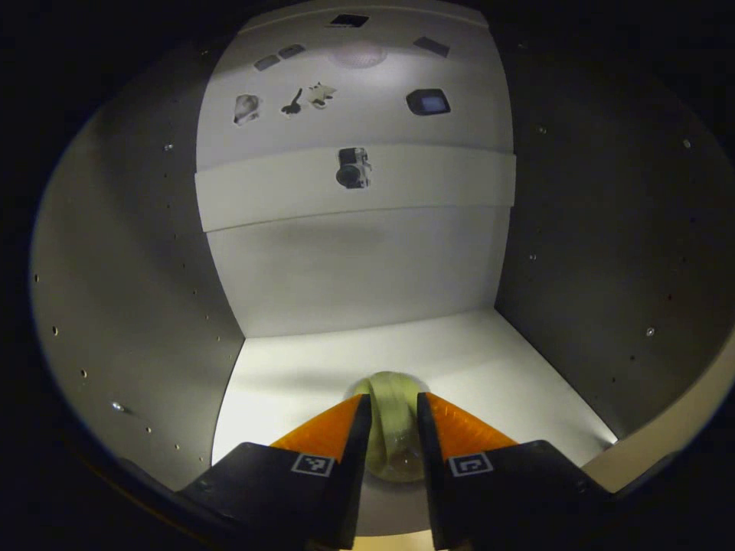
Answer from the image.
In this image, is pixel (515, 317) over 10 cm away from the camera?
Yes
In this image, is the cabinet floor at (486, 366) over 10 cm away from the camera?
Yes
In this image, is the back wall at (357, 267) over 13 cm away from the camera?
Yes
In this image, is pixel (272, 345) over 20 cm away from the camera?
Yes
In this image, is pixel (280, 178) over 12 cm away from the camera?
Yes
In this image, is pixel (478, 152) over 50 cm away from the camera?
No
